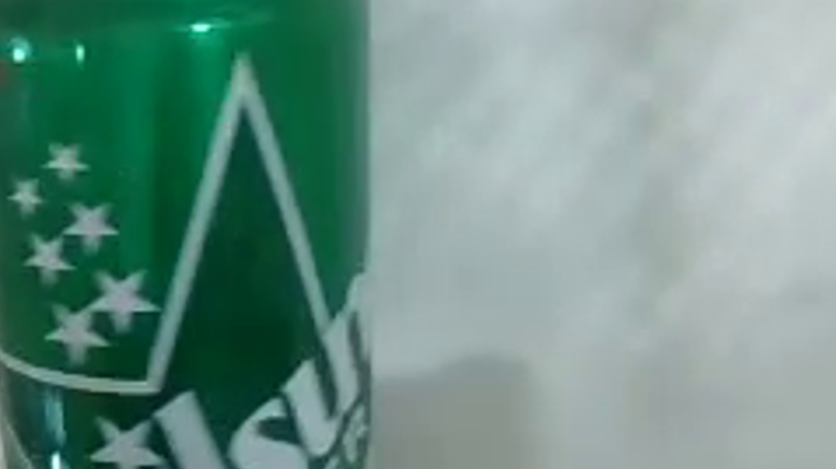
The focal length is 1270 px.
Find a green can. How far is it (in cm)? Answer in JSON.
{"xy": [169, 85], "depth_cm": 13.3}
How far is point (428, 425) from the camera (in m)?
0.201
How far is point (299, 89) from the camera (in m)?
0.140
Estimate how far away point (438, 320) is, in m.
0.196
